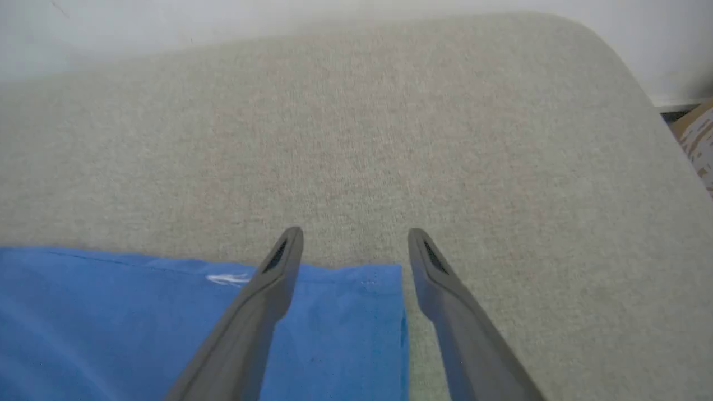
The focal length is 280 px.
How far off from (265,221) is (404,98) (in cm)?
13.2

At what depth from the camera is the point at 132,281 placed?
14.4 cm

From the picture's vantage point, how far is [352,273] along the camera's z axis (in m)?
0.147

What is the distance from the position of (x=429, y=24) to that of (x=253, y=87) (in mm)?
172

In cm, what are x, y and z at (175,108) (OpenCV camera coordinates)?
(-13.7, -6.9, 20.4)

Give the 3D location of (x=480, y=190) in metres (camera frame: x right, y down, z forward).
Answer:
(0.076, -0.006, 0.169)

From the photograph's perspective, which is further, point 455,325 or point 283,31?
point 283,31

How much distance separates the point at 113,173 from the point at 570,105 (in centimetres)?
32.9

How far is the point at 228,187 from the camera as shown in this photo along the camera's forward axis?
0.170 metres

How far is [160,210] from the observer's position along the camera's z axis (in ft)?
0.538

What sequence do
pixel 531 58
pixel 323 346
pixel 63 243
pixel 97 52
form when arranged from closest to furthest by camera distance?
1. pixel 323 346
2. pixel 63 243
3. pixel 531 58
4. pixel 97 52

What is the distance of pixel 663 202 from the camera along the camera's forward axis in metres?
0.173

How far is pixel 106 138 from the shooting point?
192 mm

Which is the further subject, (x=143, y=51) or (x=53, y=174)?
(x=143, y=51)

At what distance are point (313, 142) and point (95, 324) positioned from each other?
6.09 inches

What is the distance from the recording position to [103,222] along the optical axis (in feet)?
0.529

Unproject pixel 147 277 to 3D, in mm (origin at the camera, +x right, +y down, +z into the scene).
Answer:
(-112, 41, 144)

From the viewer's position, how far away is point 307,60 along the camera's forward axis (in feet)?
0.749

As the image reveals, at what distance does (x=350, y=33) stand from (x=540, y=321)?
0.260 m

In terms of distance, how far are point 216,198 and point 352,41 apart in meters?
0.178

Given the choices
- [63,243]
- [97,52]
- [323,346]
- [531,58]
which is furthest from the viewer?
[97,52]

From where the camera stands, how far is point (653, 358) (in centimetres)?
13.6

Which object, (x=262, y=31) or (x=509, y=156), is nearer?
(x=509, y=156)
